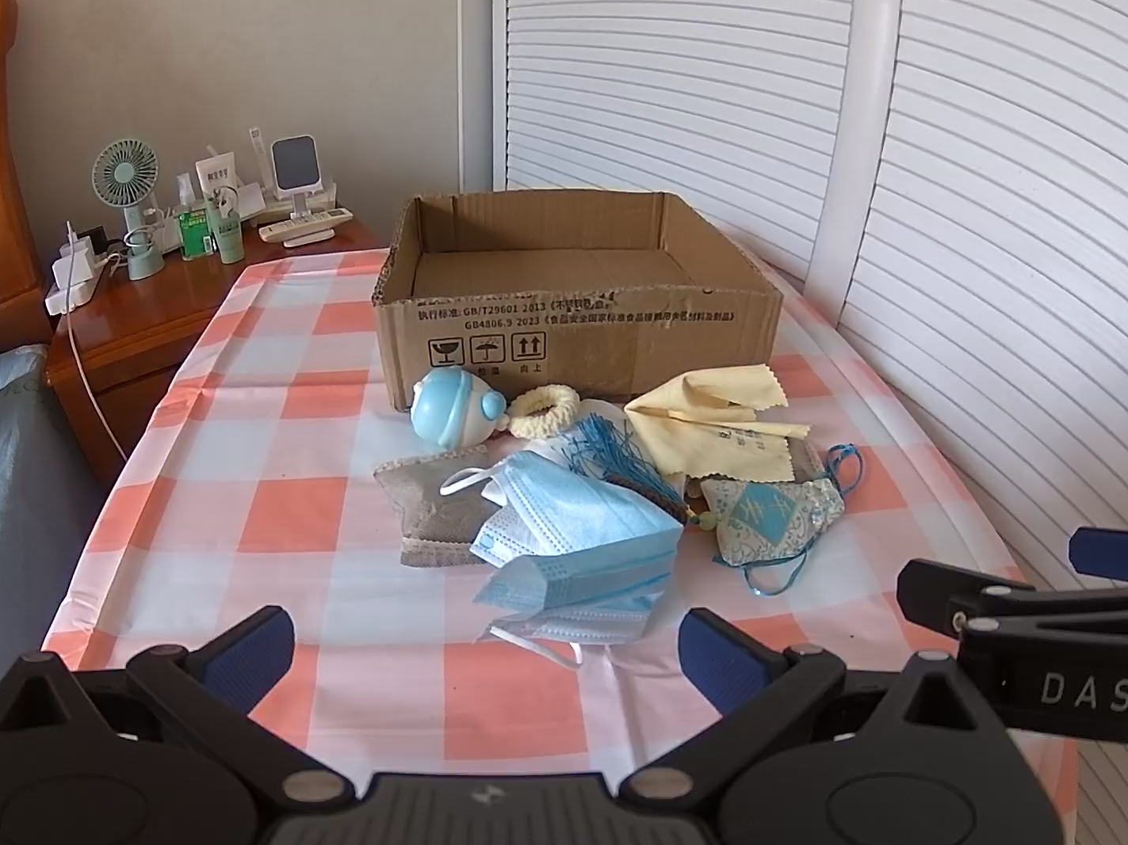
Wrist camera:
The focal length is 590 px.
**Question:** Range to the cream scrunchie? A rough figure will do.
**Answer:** 35 cm or so.

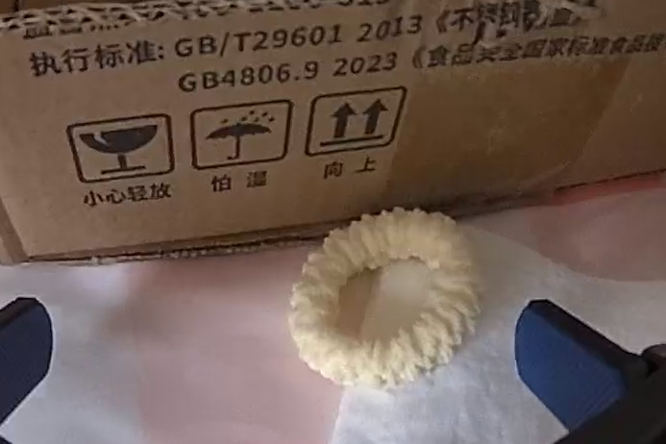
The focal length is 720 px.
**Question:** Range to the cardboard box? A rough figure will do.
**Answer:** 13 cm or so.

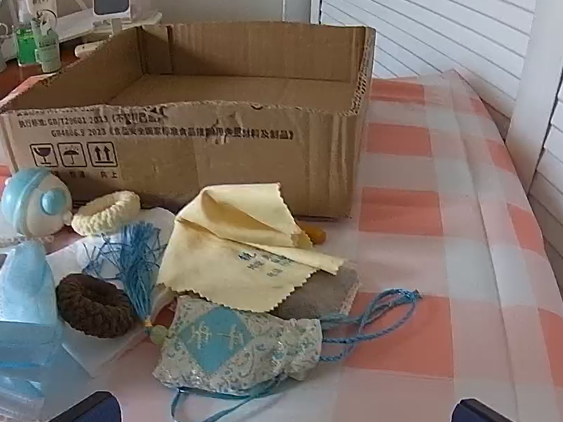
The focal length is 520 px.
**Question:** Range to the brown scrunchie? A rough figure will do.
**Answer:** 22 cm or so.

